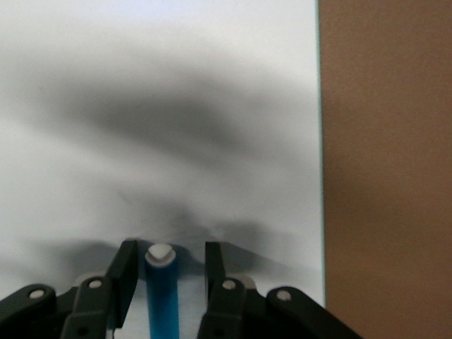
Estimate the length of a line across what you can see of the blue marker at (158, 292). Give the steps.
True size ≈ 1.4 cm
Edges: (147, 292), (176, 292)
Size in pixels = 176 - 147 = 29 px
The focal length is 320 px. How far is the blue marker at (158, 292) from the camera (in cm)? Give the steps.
Distance from the camera = focal length * true size / size in pixels = 320 * 1.4 / 29 = 15.4 cm
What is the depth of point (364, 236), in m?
0.163
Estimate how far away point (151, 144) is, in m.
0.148
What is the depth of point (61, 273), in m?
0.163
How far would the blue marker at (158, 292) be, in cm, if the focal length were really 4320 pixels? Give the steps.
Distance from the camera = focal length * true size / size in pixels = 4320 * 1.4 / 29 = 208.6 cm
